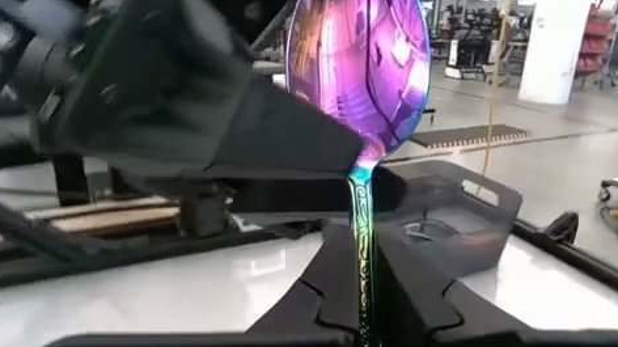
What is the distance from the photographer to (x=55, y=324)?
367 mm

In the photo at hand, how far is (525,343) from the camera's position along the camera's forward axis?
0.118ft

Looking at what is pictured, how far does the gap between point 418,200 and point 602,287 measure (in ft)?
0.770

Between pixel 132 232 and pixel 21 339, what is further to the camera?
pixel 132 232

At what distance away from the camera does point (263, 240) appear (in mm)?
509

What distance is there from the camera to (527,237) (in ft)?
1.710

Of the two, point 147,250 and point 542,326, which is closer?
point 542,326

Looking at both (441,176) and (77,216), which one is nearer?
(77,216)

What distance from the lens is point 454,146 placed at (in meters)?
3.570

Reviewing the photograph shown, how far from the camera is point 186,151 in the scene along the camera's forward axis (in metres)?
0.114

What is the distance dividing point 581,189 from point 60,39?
3278 millimetres

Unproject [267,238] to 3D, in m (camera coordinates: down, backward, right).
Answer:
(0.077, -0.510, -0.048)

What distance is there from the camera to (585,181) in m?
2.919

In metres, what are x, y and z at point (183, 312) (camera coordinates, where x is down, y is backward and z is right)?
(0.124, -0.386, -0.112)

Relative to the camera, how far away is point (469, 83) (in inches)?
209.54

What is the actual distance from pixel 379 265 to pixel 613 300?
451 mm
